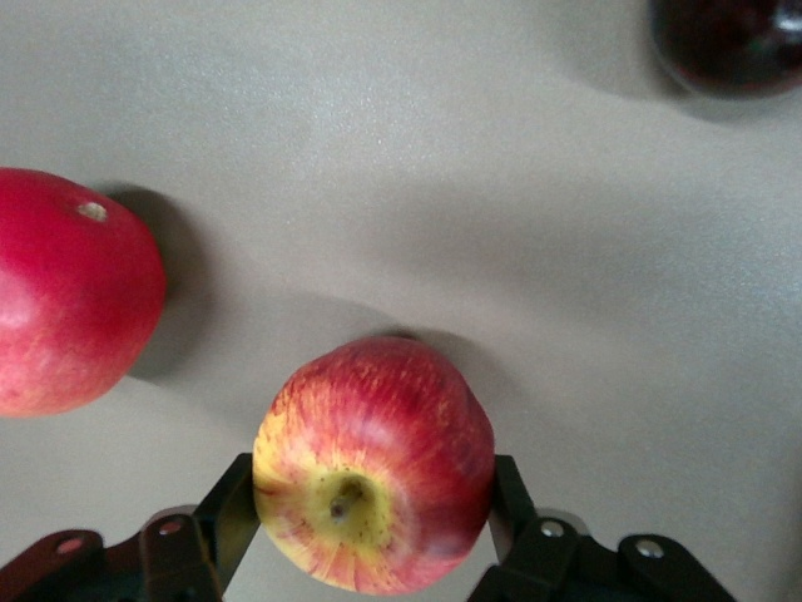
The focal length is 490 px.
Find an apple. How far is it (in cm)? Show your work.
Position in the image: (374, 460)
Opposite edges: (253, 465), (494, 465)
Apparent size = 494 − 253 = 241 px
True size ≈ 6.8 cm
Depth = focal length × true size / apparent size = 490 × 6.8 / 241 = 13.8 cm
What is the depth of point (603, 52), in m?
0.153
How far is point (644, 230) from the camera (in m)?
0.165
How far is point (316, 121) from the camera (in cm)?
17.0
